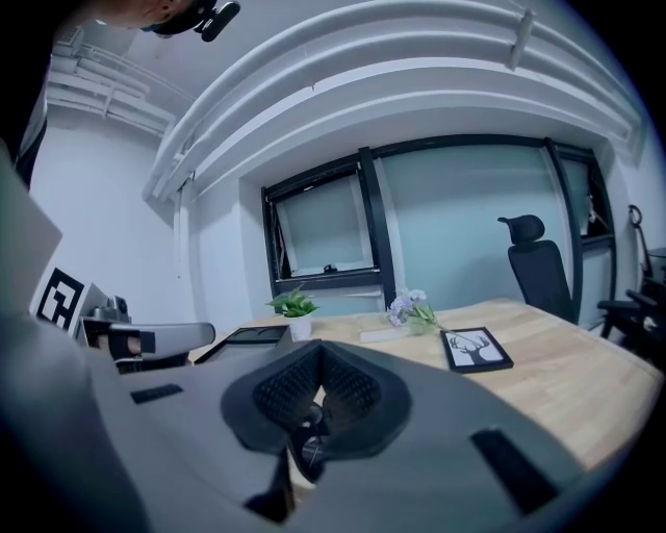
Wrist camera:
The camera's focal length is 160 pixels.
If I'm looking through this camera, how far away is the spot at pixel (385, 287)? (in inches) 37.6
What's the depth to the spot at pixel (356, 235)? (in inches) 47.9
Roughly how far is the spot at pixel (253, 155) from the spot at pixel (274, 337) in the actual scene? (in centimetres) 128.2
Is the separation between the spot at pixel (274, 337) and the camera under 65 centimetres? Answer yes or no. yes
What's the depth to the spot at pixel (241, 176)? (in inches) 41.4
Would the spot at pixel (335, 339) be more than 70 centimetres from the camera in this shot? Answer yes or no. no
